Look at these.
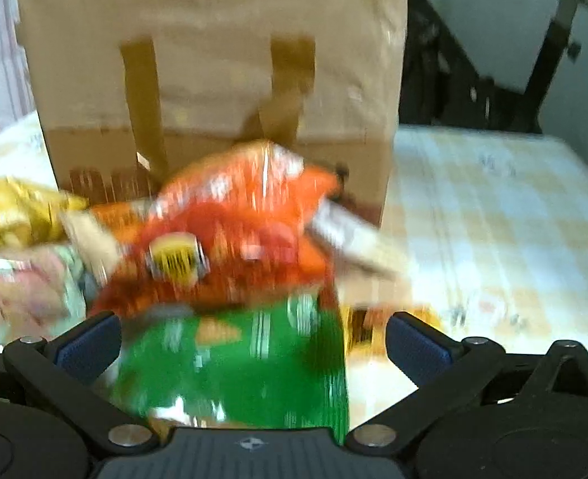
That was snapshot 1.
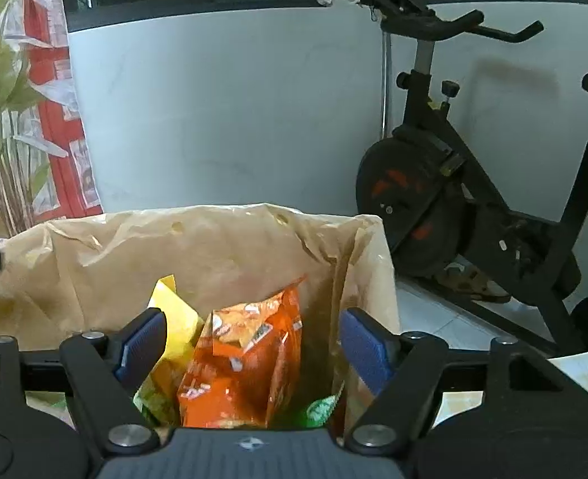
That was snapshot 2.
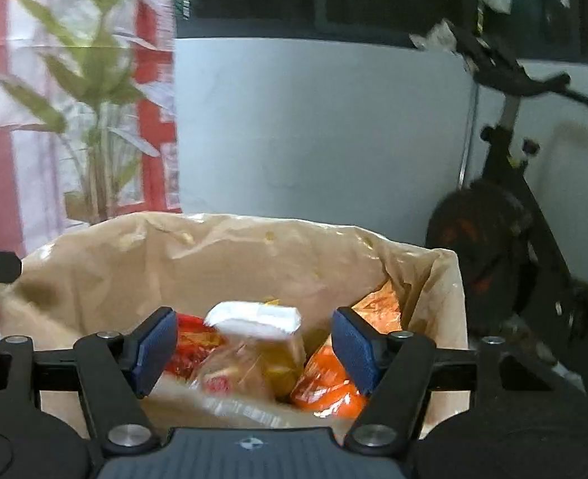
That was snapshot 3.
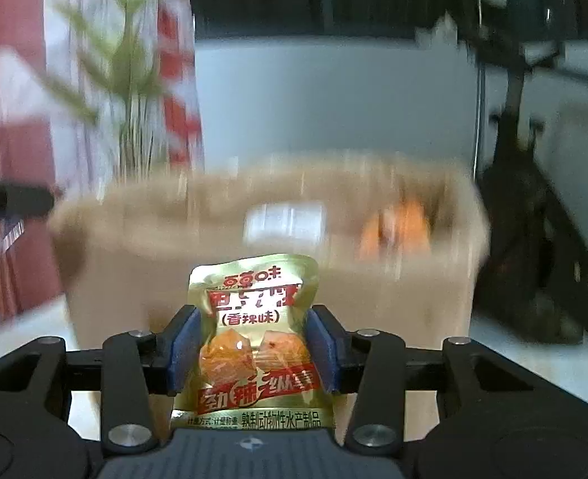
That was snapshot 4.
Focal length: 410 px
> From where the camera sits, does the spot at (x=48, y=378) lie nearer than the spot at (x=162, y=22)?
Yes
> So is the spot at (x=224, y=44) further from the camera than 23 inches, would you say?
Yes
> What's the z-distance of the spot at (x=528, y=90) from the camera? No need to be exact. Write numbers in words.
Fifty-one inches
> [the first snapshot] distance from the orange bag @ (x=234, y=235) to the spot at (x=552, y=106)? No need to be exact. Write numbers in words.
Fifty-four inches
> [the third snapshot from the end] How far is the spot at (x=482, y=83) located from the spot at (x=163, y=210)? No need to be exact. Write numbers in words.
Forty-nine inches
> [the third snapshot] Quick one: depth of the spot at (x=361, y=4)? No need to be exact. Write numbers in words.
Fifty-three inches
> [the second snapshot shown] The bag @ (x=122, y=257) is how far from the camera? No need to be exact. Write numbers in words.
Thirteen inches
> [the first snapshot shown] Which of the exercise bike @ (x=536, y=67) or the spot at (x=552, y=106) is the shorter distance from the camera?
The exercise bike @ (x=536, y=67)
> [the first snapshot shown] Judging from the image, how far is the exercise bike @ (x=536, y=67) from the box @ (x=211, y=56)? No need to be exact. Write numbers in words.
Forty-one inches
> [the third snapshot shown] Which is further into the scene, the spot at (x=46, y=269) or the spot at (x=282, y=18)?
The spot at (x=282, y=18)
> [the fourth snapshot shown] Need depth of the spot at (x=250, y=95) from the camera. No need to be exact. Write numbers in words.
Forty-eight inches
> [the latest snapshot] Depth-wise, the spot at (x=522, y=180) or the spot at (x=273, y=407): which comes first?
The spot at (x=273, y=407)
